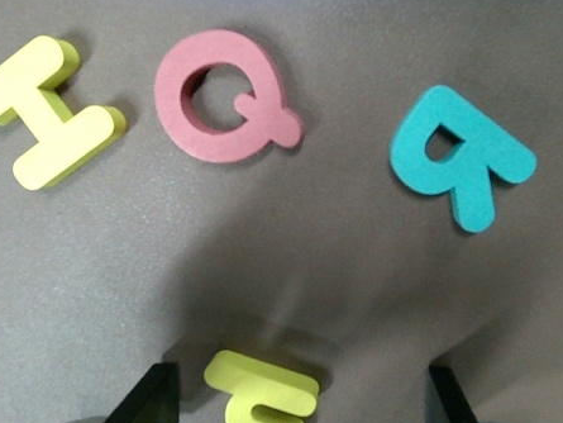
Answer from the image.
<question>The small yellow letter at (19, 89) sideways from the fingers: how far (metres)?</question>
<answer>left by 0.069 m</answer>
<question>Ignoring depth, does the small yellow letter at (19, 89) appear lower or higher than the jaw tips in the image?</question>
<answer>higher</answer>
